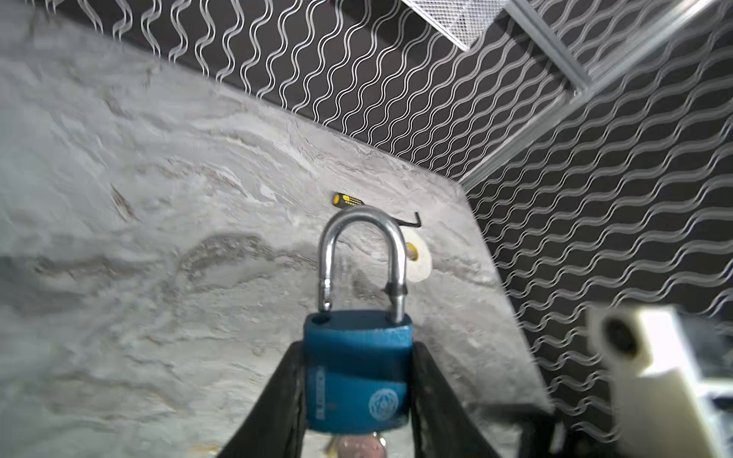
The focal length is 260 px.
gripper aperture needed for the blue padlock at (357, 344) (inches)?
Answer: Something like 1.4 in.
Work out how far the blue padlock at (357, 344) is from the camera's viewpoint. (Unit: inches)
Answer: 3.3 in from the camera.
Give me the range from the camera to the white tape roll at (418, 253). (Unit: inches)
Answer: That's 22.3 in.
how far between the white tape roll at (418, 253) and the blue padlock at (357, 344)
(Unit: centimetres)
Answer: 50.3 cm or so.
